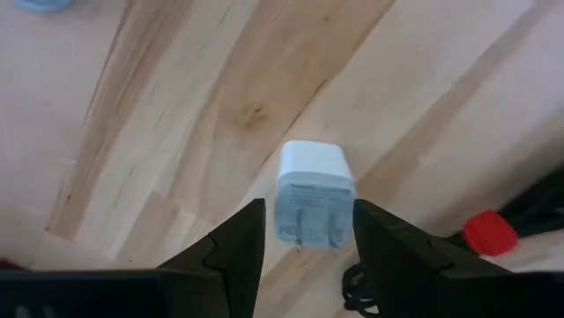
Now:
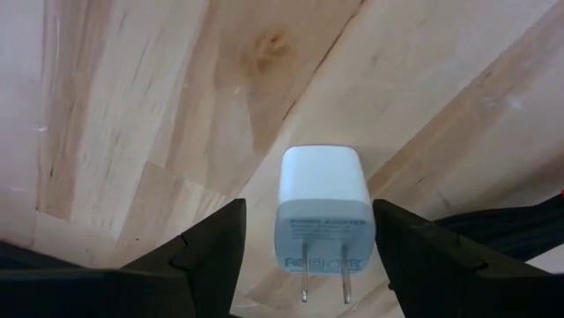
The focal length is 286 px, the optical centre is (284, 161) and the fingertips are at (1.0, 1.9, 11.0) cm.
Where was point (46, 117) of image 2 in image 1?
[78, 153]
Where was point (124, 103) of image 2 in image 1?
[142, 147]
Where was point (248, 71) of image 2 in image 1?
[237, 130]
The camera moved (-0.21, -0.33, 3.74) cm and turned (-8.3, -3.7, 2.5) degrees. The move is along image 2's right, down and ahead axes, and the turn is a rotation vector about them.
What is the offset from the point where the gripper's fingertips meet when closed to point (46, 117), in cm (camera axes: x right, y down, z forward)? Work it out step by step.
Same point in image 1: (78, 153)
Lens distortion: small
Without the rotation = (78, 153) rotated by (8.3, 3.7, -2.5) degrees = (102, 121)
Parallax in x = 102 - 46 = 56 px
Pixels from centre = 102 - 284 = -182 px
Depth = (focal length * move right - pixels from centre * move ahead) / parallax = (286 * (-0.21) - (-182) * 3.74) / 56 = (-60.06 - (-680.68)) / 56 = 620.62 / 56 = 11.1 cm
Right of the camera ~ -9.4 cm
Down from the camera ~ -1.7 cm
From the fingertips = (right, down, depth) - fingertips = (-9.4, -1.7, 11.1) - (1.0, 1.9, 11.0) = (-10.4, -3.6, 0.1) cm
Would closing now pinch that exact spot? no
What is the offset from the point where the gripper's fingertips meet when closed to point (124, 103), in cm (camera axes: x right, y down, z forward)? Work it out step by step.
Same point in image 1: (142, 147)
Lens distortion: small
Without the rotation = (142, 147) rotated by (8.3, 3.7, -2.5) degrees = (161, 112)
Parallax in x = 161 - 124 = 37 px
Pixels from centre = 161 - 284 = -123 px
Depth = (focal length * move right - pixels from centre * move ahead) / parallax = (286 * (-0.21) - (-123) * 3.74) / 37 = (-60.06 - (-460.02)) / 37 = 399.96 / 37 = 10.8 cm
Right of the camera = (x - centre x) * depth / focal length = (124 - 284) * 10.8 / 286 = -6.0 cm
Down from the camera = (y - centre y) * depth / focal length = (103 - 161) * 10.8 / 286 = -2.2 cm
From the fingertips = (right, down, depth) - fingertips = (-6.0, -2.2, 10.8) - (1.0, 1.9, 11.0) = (-7.0, -4.1, -0.2) cm
Would closing now pinch that exact spot? no
